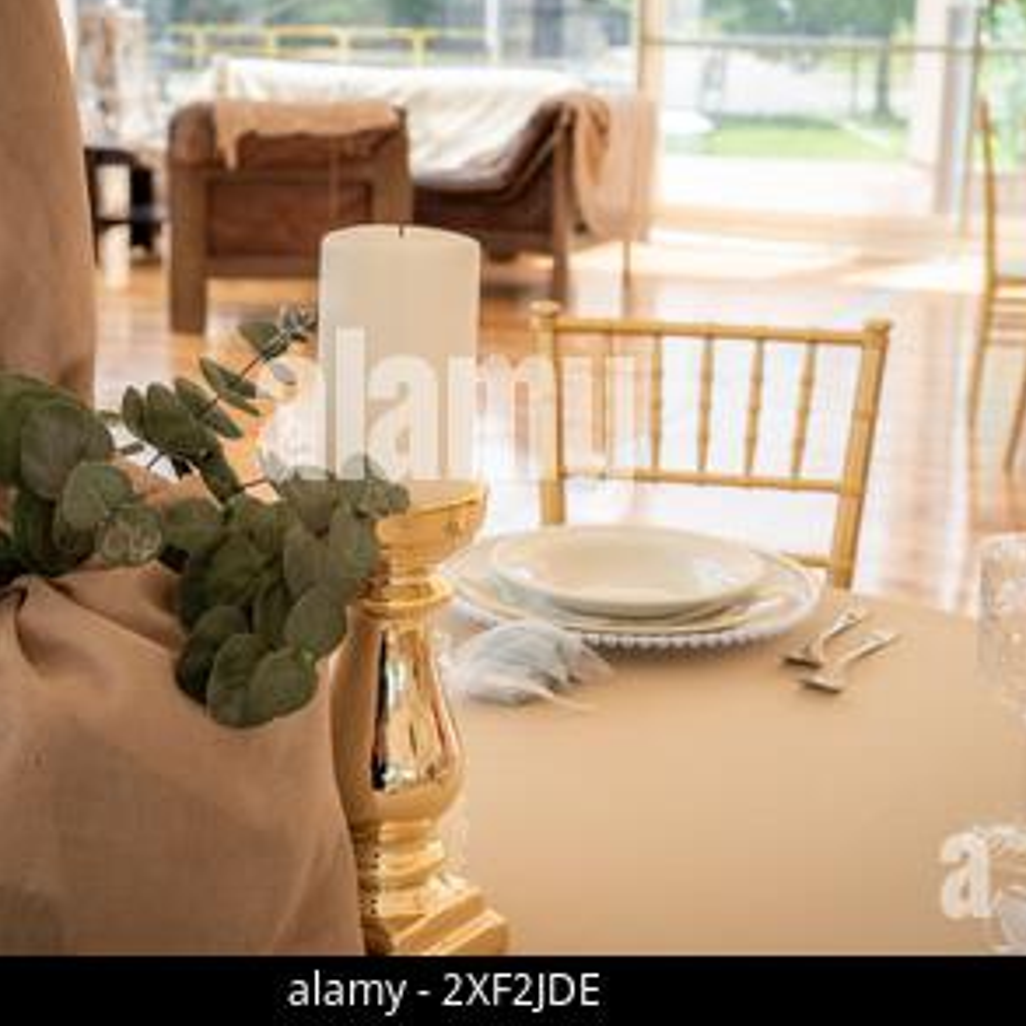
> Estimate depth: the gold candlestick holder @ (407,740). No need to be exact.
I'd estimate 1.8 metres.
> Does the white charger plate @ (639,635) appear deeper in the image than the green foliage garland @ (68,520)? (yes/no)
yes
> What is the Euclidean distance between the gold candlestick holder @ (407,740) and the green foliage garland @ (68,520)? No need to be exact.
Straight line: 0.3 metres.
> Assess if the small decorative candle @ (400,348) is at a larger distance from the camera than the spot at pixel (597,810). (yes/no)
no
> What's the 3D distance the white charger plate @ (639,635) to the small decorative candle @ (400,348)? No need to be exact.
That's roughly 0.6 metres.
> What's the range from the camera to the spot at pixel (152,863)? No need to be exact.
1.6 metres.
